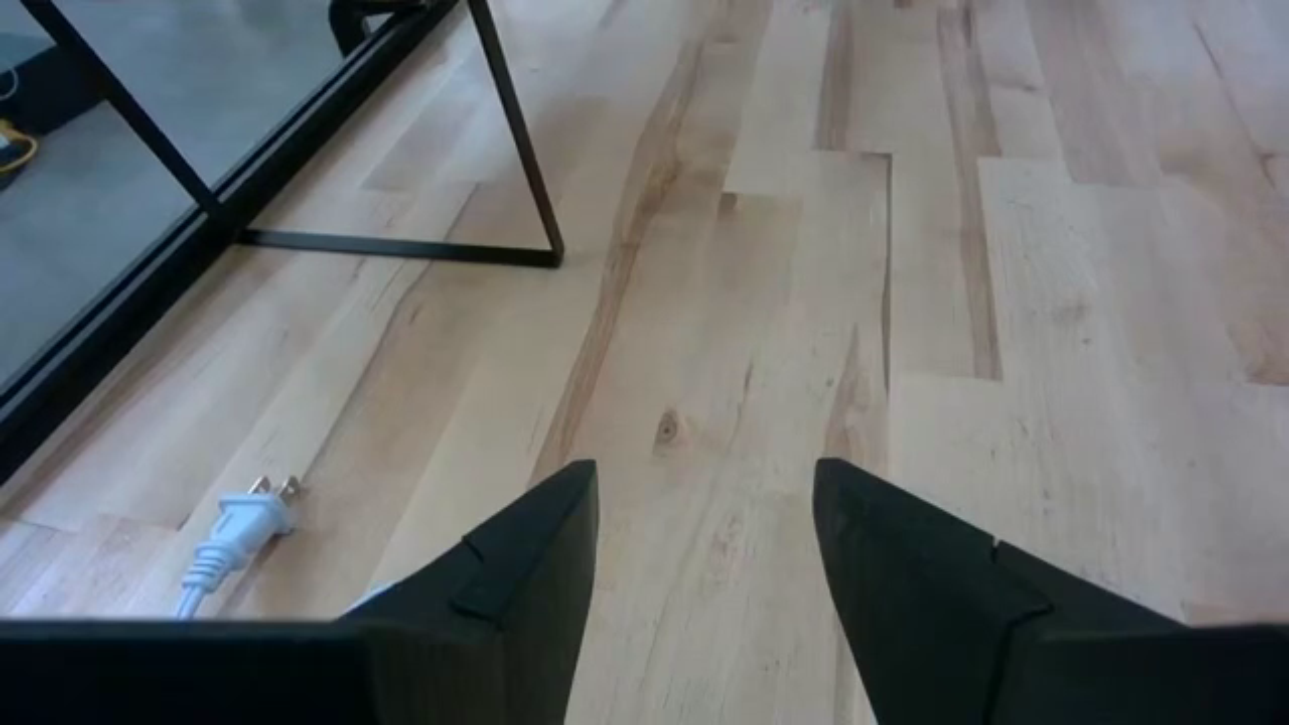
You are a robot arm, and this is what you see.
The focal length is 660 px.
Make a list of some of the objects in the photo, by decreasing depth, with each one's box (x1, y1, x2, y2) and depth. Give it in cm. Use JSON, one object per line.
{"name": "black metal frame", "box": [0, 0, 564, 485], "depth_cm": 28.6}
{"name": "white power plug", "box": [175, 477, 300, 618], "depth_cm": 23.2}

